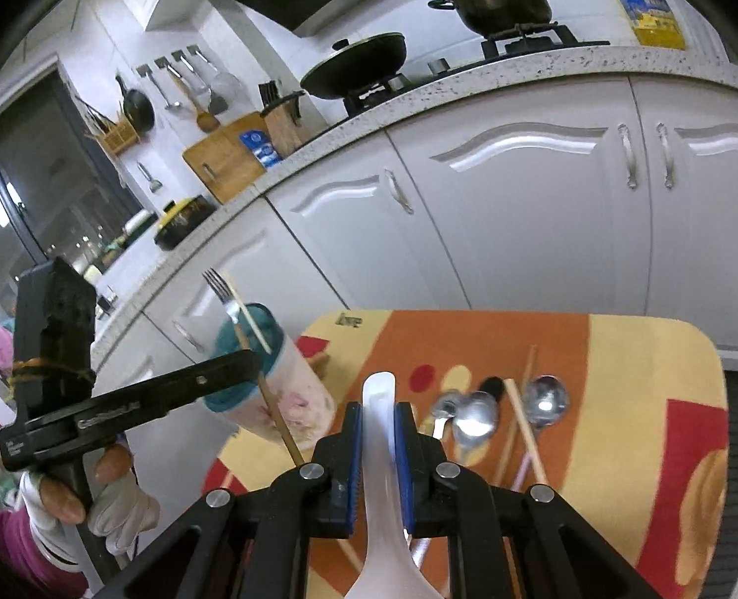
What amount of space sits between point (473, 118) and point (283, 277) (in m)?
0.67

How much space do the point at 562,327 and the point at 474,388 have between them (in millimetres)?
113

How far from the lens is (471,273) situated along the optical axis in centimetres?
67.2

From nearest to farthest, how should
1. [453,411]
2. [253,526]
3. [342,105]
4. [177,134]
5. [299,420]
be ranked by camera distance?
[253,526]
[453,411]
[299,420]
[177,134]
[342,105]

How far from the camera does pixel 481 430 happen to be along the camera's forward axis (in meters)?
0.23

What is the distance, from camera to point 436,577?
0.15 meters

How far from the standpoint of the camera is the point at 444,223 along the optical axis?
613 mm

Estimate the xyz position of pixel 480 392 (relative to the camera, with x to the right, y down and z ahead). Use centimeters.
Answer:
(10.1, 8.2, 25.2)

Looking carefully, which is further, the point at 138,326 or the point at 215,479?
the point at 138,326

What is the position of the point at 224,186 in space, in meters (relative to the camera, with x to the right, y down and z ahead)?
(-0.529, -0.430, 0.985)

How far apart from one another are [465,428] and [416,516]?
0.20 m

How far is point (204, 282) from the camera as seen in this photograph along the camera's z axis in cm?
69.9

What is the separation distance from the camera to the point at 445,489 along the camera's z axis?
68 mm

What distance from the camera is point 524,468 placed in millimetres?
188

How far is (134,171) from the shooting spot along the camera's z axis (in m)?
0.92

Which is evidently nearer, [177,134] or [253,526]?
[253,526]

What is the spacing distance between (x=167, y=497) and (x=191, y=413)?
26.6 centimetres

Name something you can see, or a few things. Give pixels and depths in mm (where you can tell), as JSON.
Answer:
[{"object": "white plastic spoon", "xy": [379, 428], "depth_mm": 113}, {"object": "cup", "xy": [269, 379]}]
